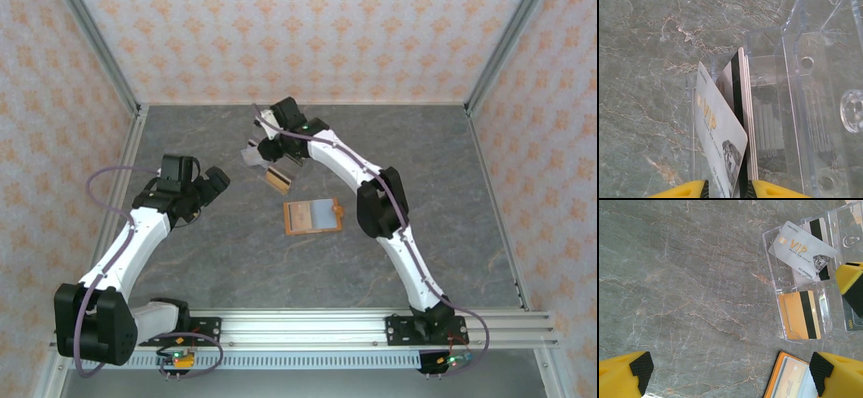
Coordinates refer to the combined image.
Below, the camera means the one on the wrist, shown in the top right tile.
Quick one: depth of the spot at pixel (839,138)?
The spot at pixel (839,138) appears at a camera distance of 0.176 metres.
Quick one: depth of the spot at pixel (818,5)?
The spot at pixel (818,5) appears at a camera distance of 0.211 metres.
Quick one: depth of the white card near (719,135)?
The white card near (719,135) appears at a camera distance of 0.133 metres.
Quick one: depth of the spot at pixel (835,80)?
The spot at pixel (835,80) appears at a camera distance of 0.189 metres.
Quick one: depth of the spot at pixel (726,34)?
The spot at pixel (726,34) appears at a camera distance of 0.215 metres.
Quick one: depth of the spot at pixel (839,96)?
The spot at pixel (839,96) appears at a camera distance of 0.185 metres.
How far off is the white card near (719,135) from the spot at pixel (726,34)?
Going straight from the spot at pixel (726,34) to the white card near (719,135) covers 0.115 metres.
